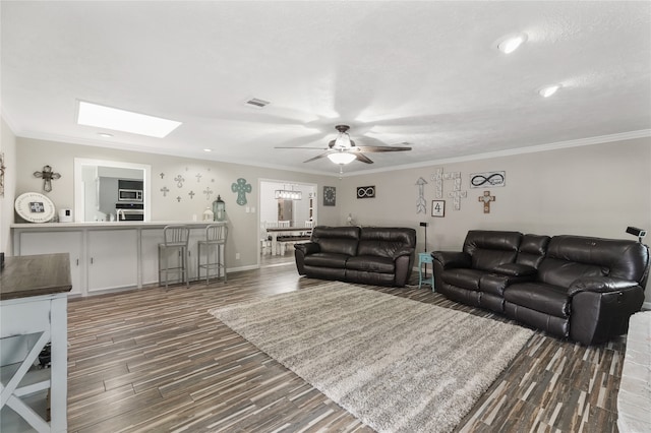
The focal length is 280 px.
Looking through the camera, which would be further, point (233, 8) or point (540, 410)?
point (540, 410)

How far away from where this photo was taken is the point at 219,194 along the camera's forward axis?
19.2 feet

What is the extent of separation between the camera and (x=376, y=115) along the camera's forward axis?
3246 millimetres

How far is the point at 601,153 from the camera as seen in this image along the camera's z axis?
13.4ft

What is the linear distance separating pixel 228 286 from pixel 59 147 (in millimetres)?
3288

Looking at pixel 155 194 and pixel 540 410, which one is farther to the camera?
pixel 155 194

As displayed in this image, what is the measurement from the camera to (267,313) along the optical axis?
143 inches

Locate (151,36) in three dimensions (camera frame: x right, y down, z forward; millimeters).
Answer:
(-1103, -1141, 1799)

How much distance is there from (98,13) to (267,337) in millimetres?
2821

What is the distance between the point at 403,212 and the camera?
6527 millimetres

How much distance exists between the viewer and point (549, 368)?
2408 millimetres

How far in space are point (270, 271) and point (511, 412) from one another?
196 inches

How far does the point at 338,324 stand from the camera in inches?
129

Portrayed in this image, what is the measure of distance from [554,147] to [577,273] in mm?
2141

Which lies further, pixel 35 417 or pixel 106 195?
pixel 106 195

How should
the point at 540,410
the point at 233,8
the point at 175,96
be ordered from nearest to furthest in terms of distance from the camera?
the point at 233,8, the point at 540,410, the point at 175,96

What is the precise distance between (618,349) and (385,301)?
2415mm

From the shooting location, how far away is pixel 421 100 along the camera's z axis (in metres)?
2.83

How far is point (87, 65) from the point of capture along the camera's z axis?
2168mm

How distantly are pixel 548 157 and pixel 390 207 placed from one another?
3.10 meters

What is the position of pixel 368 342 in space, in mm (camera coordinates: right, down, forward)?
(434, 1260, 2854)

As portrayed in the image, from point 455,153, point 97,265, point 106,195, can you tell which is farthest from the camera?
point 106,195

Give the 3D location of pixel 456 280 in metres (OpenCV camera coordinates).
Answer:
(1.86, 0.90, 4.04)
